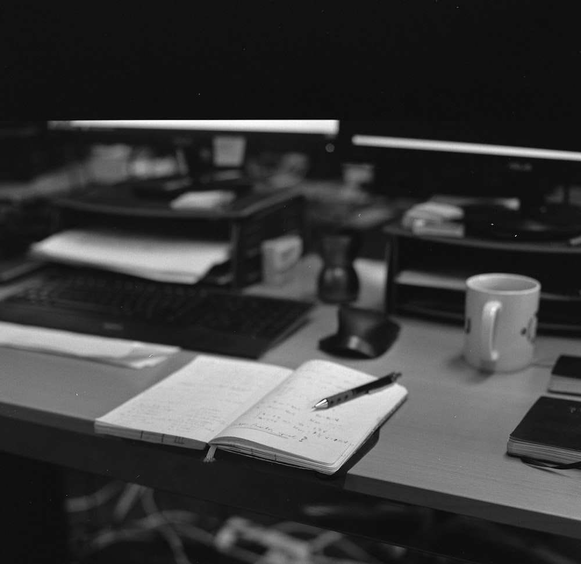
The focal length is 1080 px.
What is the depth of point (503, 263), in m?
1.315
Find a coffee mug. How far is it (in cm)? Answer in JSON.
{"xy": [501, 321], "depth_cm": 115.8}
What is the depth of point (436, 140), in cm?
132.8
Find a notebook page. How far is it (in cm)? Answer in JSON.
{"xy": [193, 402], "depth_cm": 106.3}
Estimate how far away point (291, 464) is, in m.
0.955
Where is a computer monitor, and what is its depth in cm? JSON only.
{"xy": [216, 138], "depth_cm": 163.7}
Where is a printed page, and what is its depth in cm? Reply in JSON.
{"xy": [135, 254], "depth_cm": 147.7}
